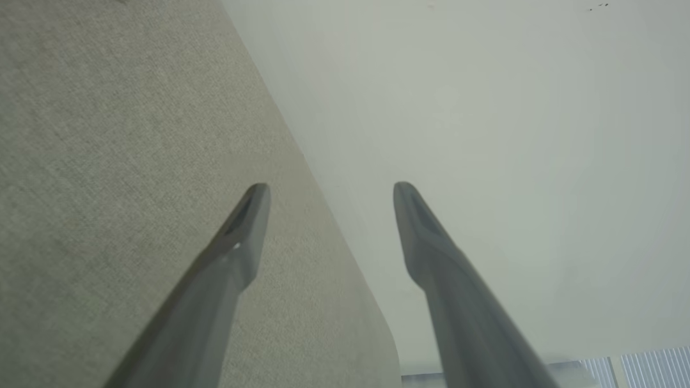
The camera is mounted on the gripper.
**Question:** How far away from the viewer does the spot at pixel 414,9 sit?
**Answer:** 0.509 m.

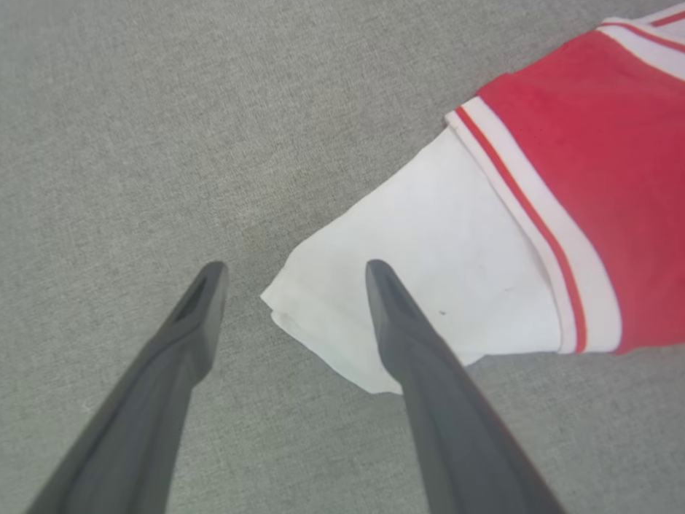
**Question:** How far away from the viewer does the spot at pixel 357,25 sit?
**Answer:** 0.187 m.

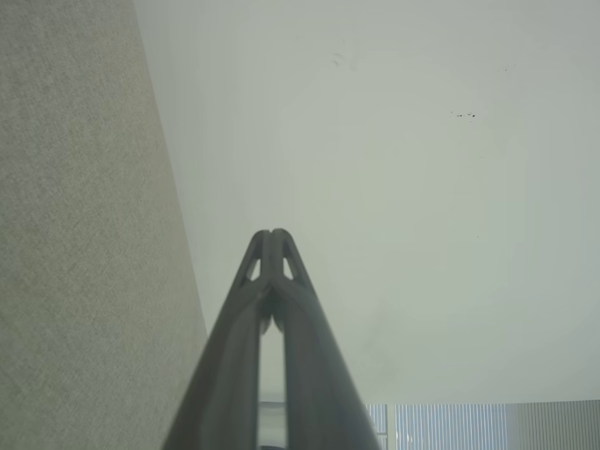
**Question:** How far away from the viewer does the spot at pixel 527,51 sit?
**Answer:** 0.532 m.

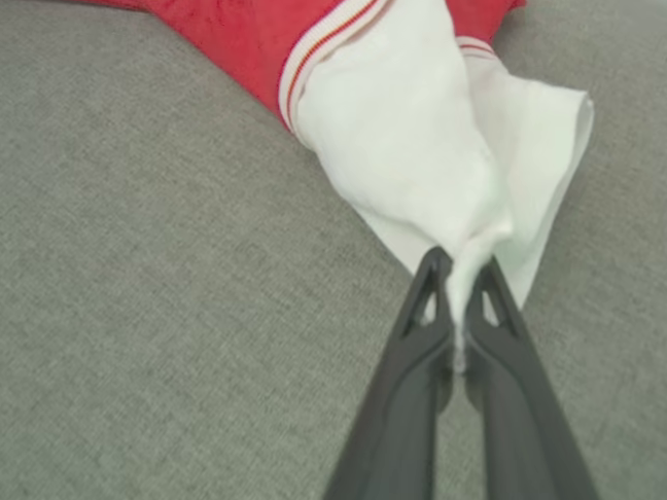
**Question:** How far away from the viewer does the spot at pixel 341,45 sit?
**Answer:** 0.159 m.

